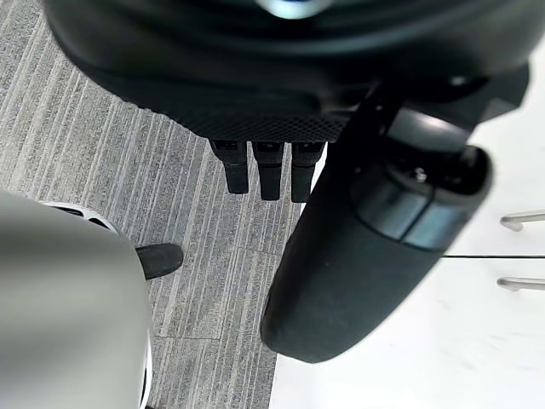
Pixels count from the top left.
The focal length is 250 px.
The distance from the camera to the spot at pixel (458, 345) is 289 millimeters.
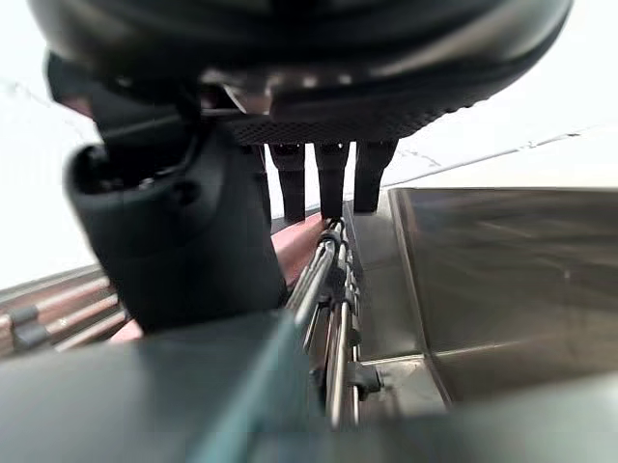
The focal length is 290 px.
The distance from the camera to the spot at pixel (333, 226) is 161 millimeters.
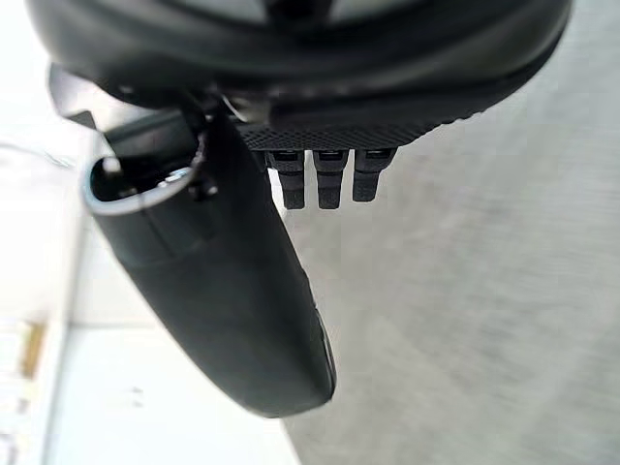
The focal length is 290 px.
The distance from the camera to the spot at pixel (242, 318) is 63 millimeters.
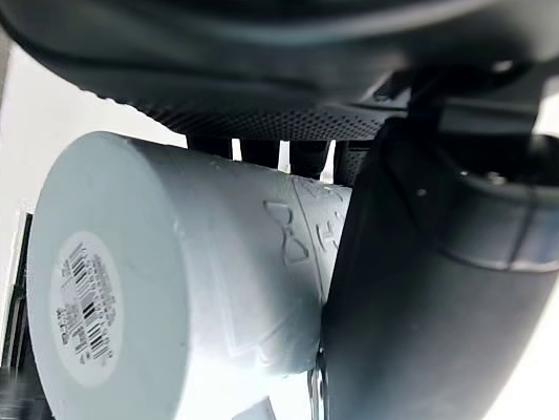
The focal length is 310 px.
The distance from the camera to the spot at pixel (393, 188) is 52 millimeters.
